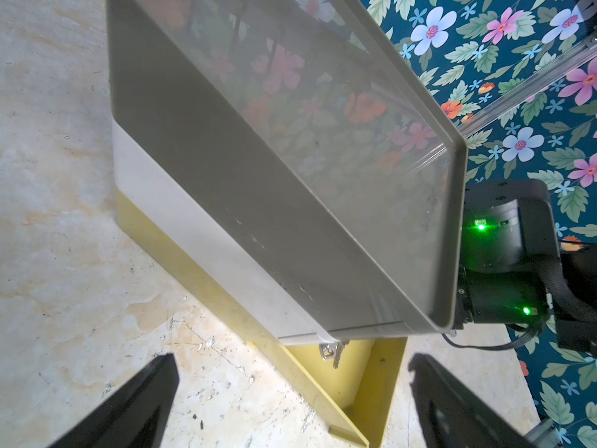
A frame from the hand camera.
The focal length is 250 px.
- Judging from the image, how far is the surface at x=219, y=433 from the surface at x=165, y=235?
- Just about 18.1 cm.
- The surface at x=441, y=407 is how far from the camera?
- Its depth is about 7.8 cm.
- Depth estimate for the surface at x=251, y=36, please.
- The surface at x=251, y=36 sits about 12.6 cm away.
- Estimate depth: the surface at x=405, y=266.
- It's about 12.9 cm away.
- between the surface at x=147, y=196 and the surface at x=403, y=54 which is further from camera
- That would be the surface at x=403, y=54.
